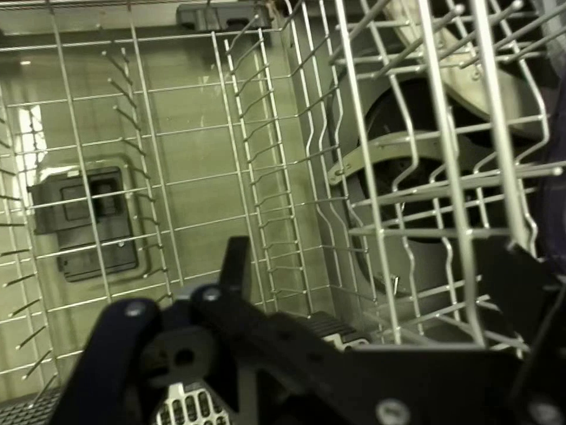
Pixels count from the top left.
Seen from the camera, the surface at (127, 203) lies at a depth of 0.60 m.
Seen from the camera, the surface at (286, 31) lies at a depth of 0.66 m.
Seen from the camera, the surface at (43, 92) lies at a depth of 0.58 m.
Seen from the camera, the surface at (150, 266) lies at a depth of 0.61 m.
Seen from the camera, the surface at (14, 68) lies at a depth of 0.57 m.
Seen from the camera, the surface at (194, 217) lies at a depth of 0.62 m.
